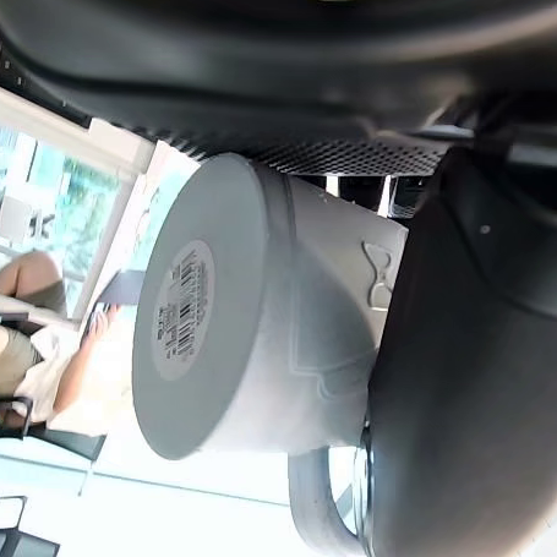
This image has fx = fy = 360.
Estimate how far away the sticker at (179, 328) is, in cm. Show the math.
Real size ~ 3.1 cm
Edges: (169, 380), (197, 241)
Size in the image = sqrt((197 - 169)**2 + (380 - 241)**2) = 142 px
Depth = focal length * real size / size in the image = 360 * 3.1 / 142 = 7.9 cm
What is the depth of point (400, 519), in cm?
6.7
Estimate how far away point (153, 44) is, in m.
0.046
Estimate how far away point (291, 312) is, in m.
0.066
